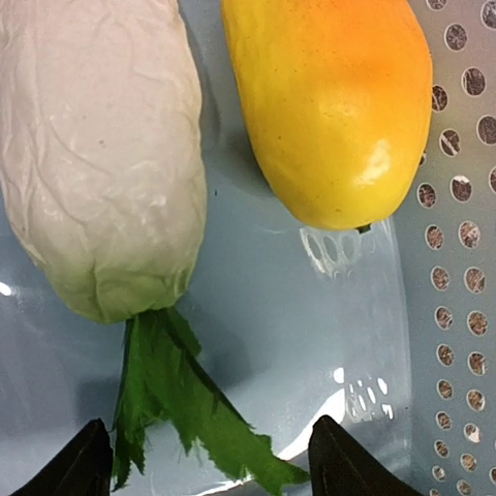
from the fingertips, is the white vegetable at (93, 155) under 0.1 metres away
Yes.
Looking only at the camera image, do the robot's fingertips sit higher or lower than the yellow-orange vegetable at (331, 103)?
Lower.
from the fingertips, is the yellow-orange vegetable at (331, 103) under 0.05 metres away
No.
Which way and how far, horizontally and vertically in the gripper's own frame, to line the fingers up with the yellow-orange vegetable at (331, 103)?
Right: 0.027 metres, up: 0.088 metres.
